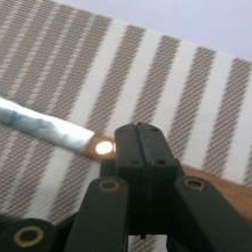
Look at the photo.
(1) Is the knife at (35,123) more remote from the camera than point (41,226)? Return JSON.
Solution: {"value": true}
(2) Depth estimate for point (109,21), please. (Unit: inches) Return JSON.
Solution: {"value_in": 6.3}
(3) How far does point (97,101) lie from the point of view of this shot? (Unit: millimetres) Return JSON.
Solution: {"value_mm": 146}
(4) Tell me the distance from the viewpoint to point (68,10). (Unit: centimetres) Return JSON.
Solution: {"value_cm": 16.3}
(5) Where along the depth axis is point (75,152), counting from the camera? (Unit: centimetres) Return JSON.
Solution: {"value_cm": 13.8}
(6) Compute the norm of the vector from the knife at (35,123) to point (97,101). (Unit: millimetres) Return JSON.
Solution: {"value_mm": 38}
